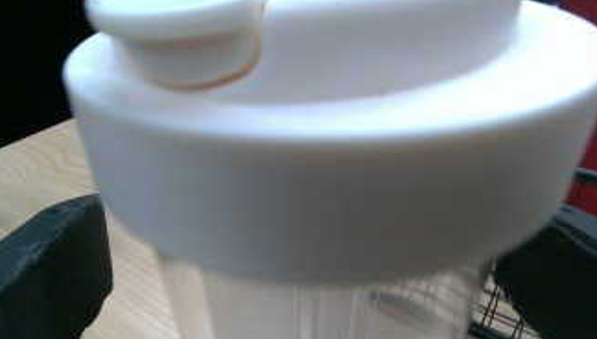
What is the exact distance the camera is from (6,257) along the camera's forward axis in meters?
0.060

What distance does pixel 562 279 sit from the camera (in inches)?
2.96

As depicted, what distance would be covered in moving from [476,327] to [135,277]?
192mm

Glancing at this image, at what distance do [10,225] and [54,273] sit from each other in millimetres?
278

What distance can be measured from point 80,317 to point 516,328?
20.5 cm

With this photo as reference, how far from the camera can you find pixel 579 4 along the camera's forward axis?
0.208 metres

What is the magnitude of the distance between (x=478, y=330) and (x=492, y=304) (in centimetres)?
2.3

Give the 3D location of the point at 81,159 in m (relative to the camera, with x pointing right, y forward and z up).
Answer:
(-0.203, 0.361, 0.010)

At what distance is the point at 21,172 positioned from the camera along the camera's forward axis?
1.128 feet

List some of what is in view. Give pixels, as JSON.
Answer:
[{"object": "tumbler", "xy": [339, 146]}]

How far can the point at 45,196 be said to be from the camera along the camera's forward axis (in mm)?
312

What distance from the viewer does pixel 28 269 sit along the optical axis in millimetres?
59

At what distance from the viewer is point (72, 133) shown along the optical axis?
1.331 ft

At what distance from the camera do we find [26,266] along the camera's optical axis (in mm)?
59

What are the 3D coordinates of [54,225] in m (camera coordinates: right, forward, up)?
(-0.045, 0.070, -0.010)
